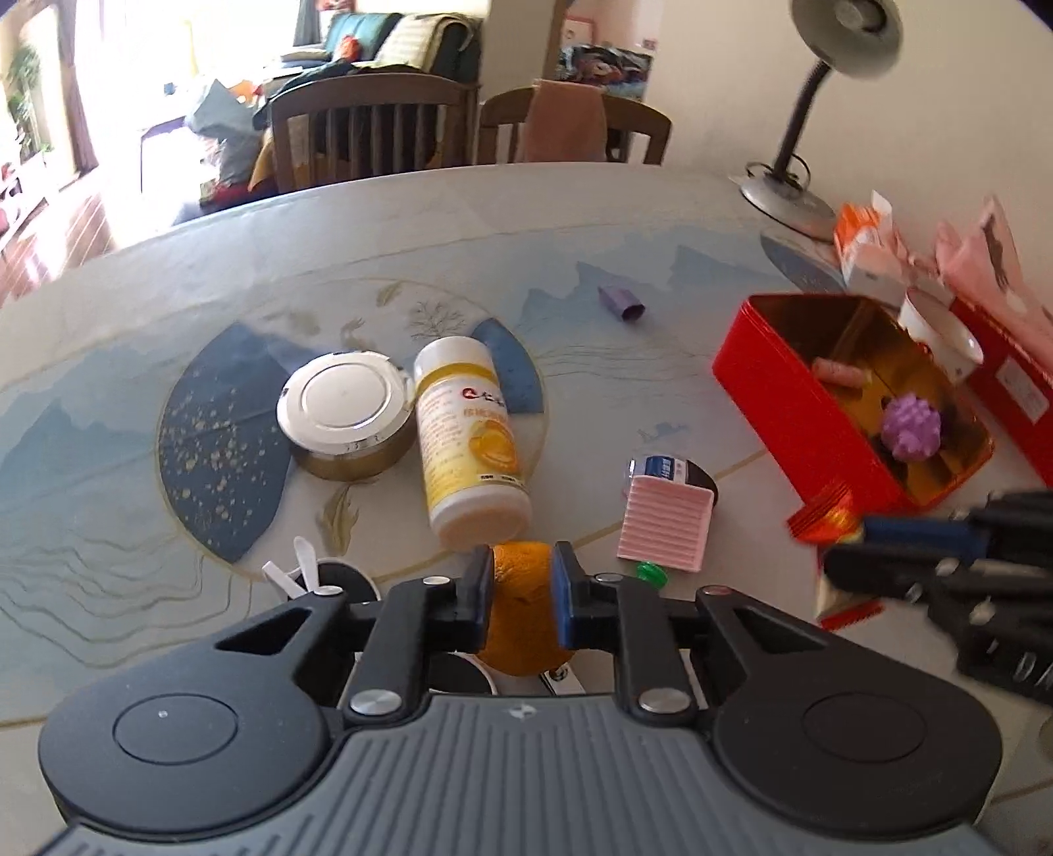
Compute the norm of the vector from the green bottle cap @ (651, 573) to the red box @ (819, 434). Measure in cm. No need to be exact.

about 13 centimetres

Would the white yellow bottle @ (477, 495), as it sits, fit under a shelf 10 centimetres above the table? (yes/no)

yes

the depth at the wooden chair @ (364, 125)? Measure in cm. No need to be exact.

about 95 centimetres

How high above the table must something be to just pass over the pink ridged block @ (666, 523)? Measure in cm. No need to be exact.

about 2 centimetres

